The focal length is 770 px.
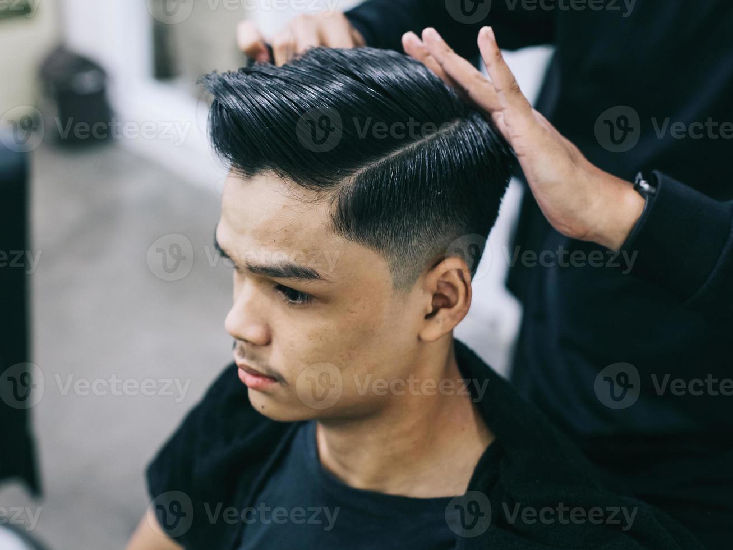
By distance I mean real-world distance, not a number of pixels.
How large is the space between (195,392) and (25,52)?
2902 mm

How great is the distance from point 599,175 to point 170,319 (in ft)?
9.02

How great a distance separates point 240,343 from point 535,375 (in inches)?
26.4

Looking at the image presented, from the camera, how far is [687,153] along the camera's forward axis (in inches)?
51.1

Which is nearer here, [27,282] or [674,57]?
[674,57]

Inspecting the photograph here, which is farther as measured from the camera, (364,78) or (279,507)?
(279,507)

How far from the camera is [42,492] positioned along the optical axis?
2.72m

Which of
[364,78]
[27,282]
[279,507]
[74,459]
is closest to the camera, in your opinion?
[364,78]

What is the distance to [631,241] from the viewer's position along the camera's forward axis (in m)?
1.07

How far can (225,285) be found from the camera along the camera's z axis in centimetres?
377

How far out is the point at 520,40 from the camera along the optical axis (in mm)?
1527

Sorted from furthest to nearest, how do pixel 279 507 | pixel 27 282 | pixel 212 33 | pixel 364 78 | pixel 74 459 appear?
pixel 212 33 > pixel 74 459 > pixel 27 282 > pixel 279 507 > pixel 364 78

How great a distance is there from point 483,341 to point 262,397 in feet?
7.37

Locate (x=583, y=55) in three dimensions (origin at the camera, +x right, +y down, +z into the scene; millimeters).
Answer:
(385, -390, 1380)

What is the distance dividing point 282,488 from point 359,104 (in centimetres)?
73

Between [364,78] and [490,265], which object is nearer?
[364,78]

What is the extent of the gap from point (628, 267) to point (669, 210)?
10cm

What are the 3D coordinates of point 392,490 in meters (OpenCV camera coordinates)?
(0.04, 0.37, 1.32)

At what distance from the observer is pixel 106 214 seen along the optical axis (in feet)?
13.9

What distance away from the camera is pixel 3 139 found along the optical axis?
2316 mm

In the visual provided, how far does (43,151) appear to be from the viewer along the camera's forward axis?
4.79m

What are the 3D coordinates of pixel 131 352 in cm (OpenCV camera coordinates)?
(-101, 34, 333)

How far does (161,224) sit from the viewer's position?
13.6 ft
